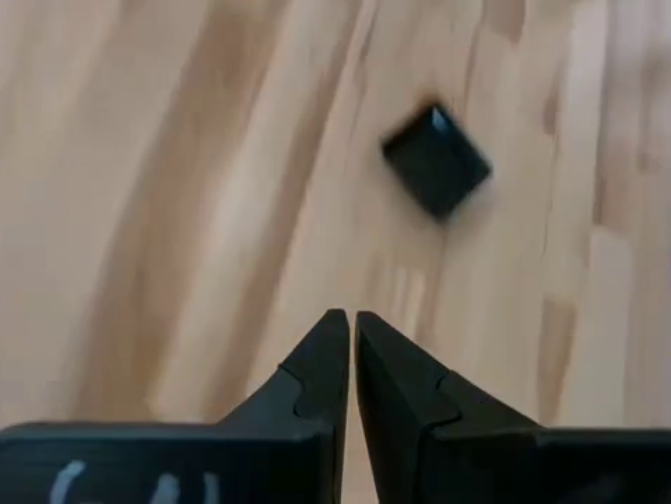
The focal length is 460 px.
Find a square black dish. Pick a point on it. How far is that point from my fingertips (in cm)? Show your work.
Where the fingertips would meet: at (359, 335), depth ~ 11.0 cm
Square black dish: at (436, 161), depth ~ 28.9 cm
Ahead = object depth - fingertip depth = 28.9 - 11.0 = 17.9 cm
Right of the fingertips ~ 6.6 cm
Down from the fingertips ~ -7.9 cm
Distance = sqrt(ahead**2 + right**2 + down**2) = sqrt(17.9**2 + 6.6**2 + (-7.9)**2) = 20.6 cm
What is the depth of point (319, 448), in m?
0.04
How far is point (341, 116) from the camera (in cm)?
28.4
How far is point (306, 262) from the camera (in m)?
0.26
